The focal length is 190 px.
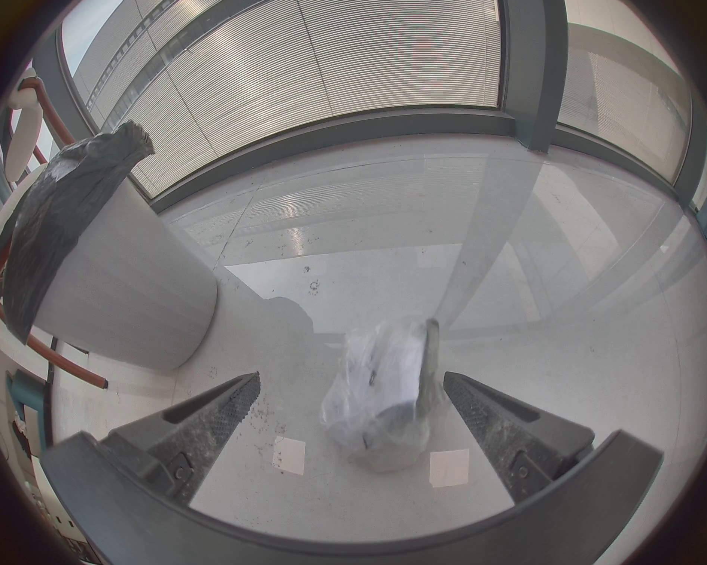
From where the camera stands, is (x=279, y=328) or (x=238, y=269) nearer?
(x=279, y=328)

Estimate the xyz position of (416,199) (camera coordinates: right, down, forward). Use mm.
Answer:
(89, -117, 254)

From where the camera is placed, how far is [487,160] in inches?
11.05

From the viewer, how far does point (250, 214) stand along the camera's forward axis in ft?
1.089

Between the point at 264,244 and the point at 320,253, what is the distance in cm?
10.1

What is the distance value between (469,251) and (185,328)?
333mm

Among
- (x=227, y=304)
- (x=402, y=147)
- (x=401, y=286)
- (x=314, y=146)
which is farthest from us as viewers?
(x=314, y=146)

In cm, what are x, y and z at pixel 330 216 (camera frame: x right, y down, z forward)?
(-3.3, -9.4, 27.0)

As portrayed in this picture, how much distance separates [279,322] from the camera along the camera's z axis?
0.650ft

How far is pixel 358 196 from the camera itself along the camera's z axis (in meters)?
0.283

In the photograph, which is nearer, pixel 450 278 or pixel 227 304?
pixel 450 278

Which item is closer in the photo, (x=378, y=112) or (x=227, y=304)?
(x=227, y=304)

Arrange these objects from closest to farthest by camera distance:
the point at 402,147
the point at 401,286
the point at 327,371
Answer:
1. the point at 327,371
2. the point at 401,286
3. the point at 402,147

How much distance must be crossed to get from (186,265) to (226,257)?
95 mm

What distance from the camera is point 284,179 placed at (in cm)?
37.5

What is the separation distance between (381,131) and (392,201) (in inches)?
10.83

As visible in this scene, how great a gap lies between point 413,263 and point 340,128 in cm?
40.5

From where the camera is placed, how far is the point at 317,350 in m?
0.174

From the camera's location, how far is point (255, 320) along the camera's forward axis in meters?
0.206

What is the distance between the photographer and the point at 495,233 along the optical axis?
0.647ft

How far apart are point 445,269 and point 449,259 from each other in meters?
0.014

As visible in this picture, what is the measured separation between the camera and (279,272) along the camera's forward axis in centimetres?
23.5

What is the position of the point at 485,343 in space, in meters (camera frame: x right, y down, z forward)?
(0.114, 0.052, 0.144)
